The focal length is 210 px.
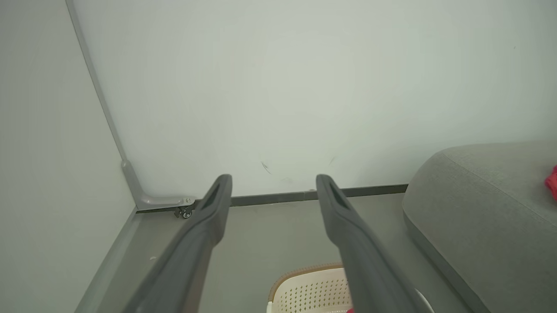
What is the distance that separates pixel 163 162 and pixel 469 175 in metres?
0.971

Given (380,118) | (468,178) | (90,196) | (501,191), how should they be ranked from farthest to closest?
1. (380,118)
2. (90,196)
3. (468,178)
4. (501,191)

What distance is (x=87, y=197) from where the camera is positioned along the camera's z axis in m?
0.574

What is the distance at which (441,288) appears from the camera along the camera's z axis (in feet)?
2.018

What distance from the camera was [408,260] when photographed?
0.703 meters

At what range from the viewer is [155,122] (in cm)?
73.4

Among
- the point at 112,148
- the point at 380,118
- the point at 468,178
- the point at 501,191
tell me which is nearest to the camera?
the point at 501,191

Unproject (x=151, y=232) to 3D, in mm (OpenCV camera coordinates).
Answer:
(-487, 256, 790)

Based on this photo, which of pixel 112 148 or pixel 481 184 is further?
pixel 112 148

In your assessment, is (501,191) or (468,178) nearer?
(501,191)

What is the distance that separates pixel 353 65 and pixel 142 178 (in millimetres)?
893

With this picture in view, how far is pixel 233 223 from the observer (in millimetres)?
843

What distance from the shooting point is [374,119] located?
2.677 ft

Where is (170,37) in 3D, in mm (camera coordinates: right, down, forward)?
(-328, -389, 623)

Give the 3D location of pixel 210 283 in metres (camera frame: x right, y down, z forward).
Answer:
(-0.205, 0.353, 0.621)

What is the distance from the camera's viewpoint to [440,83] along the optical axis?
76.6 cm

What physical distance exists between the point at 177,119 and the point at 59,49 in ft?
1.140

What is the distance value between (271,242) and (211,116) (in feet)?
1.650

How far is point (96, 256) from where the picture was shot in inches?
22.64

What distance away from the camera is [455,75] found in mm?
753

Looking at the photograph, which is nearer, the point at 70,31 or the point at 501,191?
the point at 501,191

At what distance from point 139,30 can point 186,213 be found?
24.81 inches

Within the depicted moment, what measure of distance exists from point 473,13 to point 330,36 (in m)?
0.492
